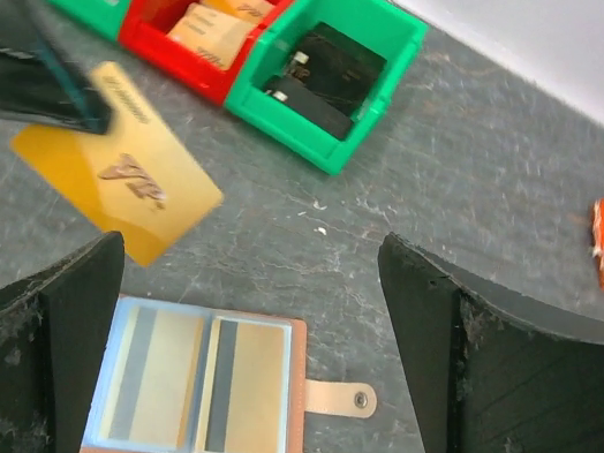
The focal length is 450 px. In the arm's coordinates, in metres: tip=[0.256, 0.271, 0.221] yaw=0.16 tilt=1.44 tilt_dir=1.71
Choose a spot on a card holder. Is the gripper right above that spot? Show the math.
Card holder: pixel (203, 385)
Spot straight below the gripper: (198, 363)
Gap right in the picture ~ 0.004 m
Gap up in the picture ~ -0.015 m
Picture right, in the arm's axes = (cos(yaw), sin(yaw)) = (cos(0.16), sin(0.16)) = (0.987, 0.159)
Picture up, in the arm's axes = (-sin(yaw), cos(yaw)) = (-0.159, 0.987)
Move = gap right * picture right + gap up * picture up = 0.004 * (0.987, 0.159) + (-0.015) * (-0.159, 0.987) = (0.006, -0.014) m
Target = tip + move = (0.256, 0.271) + (0.006, -0.014) = (0.262, 0.257) m
Length of the move = sqrt(0.006**2 + (-0.014)**2) = 0.015 m
Lined up (within 0.02 m)? 0.015 < 0.02, so yes
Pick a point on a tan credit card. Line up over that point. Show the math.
Tan credit card: pixel (131, 178)
Spot straight below the gripper: (198, 363)
Gap right in the picture ~ -0.046 m
Gap up in the picture ~ 0.047 m
Picture right, in the arm's axes = (cos(yaw), sin(yaw)) = (cos(0.16), sin(0.16)) = (0.987, 0.159)
Picture up, in the arm's axes = (-sin(yaw), cos(yaw)) = (-0.159, 0.987)
Move = gap right * picture right + gap up * picture up = -0.046 * (0.987, 0.159) + 0.047 * (-0.159, 0.987) = (-0.053, 0.039) m
Target = tip + move = (0.256, 0.271) + (-0.053, 0.039) = (0.203, 0.310) m
Length of the move = sqrt((-0.053)**2 + 0.039**2) = 0.066 m
Lined up before the move (within 0.02 m)? 0.066 >= 0.02, so no
